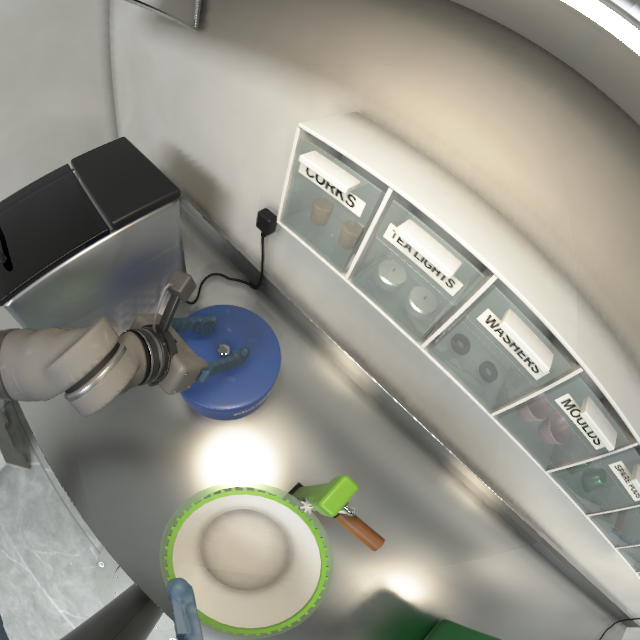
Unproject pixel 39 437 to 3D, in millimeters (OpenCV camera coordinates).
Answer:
(-538, 225, 436)

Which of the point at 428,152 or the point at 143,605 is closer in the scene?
the point at 428,152

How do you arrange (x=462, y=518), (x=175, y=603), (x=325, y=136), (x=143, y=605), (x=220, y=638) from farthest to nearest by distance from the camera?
(x=143, y=605), (x=462, y=518), (x=220, y=638), (x=325, y=136), (x=175, y=603)

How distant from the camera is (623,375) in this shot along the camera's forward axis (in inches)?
8.81

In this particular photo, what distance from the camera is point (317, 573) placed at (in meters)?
0.36

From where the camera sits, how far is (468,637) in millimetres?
331

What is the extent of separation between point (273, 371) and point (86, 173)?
0.48 m

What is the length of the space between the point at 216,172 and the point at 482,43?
0.55 m

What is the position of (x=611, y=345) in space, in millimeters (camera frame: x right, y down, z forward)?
(297, 26, 240)

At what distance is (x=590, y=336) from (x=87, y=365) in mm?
451

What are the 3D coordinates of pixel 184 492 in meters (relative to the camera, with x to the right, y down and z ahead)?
(-0.234, 0.298, 0.479)

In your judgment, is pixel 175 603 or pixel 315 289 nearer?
pixel 175 603

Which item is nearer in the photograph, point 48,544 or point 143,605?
point 143,605

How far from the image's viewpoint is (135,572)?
37.7cm

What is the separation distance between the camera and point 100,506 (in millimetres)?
418

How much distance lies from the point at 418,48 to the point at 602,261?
28.0 centimetres

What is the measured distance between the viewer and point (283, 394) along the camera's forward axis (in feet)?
2.03

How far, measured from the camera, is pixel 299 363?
0.66 metres

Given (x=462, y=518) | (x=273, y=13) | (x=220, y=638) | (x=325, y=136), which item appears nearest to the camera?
(x=325, y=136)

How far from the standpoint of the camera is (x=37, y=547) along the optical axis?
0.79 meters

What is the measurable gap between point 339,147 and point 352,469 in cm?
53.6

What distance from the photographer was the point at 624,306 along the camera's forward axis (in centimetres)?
23.5

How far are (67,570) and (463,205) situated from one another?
176.5 cm
